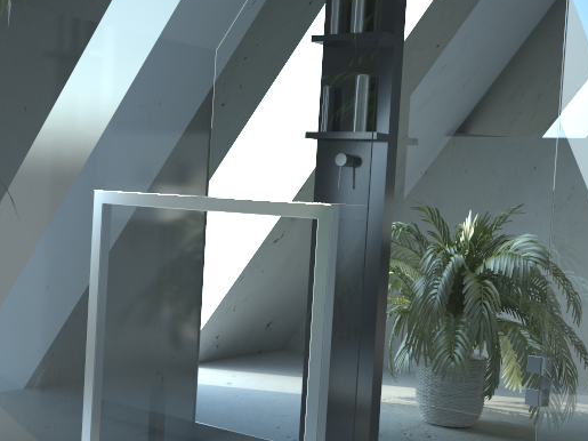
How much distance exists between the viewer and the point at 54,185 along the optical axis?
8.28ft

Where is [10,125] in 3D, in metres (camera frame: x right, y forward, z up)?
(-0.74, 2.62, 0.25)

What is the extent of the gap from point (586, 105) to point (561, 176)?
25cm

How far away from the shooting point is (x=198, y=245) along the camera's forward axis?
2.26 metres

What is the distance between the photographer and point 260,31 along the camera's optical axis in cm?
217

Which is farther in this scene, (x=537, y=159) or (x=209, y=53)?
(x=537, y=159)

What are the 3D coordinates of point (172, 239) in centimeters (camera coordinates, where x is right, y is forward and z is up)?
(-28, 230, -4)

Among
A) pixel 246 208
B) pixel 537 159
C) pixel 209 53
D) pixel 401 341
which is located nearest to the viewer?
pixel 246 208

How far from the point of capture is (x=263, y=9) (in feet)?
7.11

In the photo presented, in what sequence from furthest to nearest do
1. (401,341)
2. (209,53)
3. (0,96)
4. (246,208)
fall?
(401,341) > (0,96) > (209,53) > (246,208)

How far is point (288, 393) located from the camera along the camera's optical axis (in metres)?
2.11

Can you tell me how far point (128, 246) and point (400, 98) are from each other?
3.64 feet

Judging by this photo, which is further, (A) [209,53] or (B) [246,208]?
(A) [209,53]

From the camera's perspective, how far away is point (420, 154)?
307 cm

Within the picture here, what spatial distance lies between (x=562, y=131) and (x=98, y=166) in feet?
4.13

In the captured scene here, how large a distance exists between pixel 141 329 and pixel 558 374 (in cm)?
111

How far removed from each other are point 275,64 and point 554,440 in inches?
50.2

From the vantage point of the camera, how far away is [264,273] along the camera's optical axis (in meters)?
2.15

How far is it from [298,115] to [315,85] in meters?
0.07

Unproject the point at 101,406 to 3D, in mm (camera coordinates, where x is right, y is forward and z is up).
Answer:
(-440, 2280, -424)

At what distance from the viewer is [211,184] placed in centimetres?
224

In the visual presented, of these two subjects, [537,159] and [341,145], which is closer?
[341,145]

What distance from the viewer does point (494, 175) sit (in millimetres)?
2942
